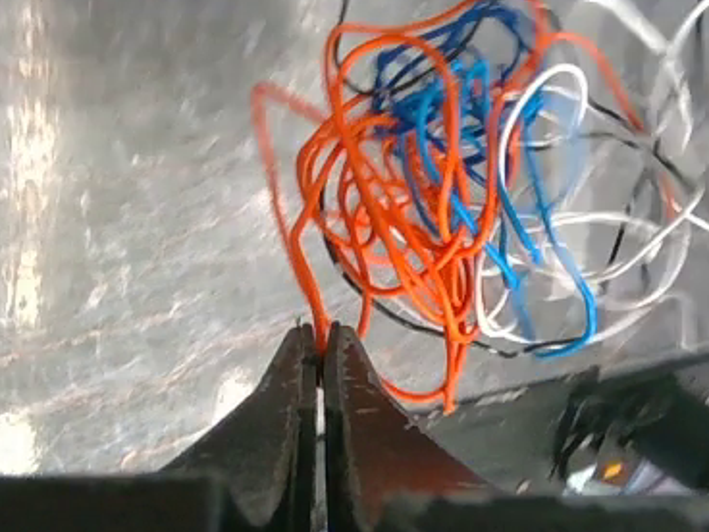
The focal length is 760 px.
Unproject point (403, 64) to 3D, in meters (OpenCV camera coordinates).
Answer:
(0.019, -0.078, 0.293)

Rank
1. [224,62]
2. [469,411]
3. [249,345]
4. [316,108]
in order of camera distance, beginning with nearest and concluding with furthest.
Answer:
[224,62], [316,108], [249,345], [469,411]

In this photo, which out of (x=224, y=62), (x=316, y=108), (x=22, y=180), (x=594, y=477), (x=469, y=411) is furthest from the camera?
(x=594, y=477)

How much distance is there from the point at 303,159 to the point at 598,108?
18.0 cm

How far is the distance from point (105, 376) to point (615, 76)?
28.2 centimetres

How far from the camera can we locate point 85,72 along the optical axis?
22.2 cm

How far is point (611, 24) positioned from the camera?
0.362 metres

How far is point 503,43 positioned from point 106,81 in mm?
173

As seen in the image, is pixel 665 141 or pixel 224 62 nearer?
pixel 224 62

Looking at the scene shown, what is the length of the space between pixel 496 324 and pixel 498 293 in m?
0.019

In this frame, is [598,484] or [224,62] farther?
[598,484]

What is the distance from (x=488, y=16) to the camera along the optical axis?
305 millimetres

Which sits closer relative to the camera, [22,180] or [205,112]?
[22,180]

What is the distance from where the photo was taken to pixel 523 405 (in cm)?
46.6

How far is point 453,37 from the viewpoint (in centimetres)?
30.1

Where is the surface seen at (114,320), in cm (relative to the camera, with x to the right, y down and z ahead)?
(-8.5, 1.9, 26.5)

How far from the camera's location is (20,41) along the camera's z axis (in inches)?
8.14

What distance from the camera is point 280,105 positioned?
26.8 centimetres

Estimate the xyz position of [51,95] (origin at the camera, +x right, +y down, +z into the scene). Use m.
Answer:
(-0.089, -0.050, 0.218)

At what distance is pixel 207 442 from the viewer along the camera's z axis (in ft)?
0.307

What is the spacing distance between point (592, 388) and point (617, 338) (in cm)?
3.7

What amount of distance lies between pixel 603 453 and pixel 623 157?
228mm

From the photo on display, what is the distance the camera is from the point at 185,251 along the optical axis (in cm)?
27.0
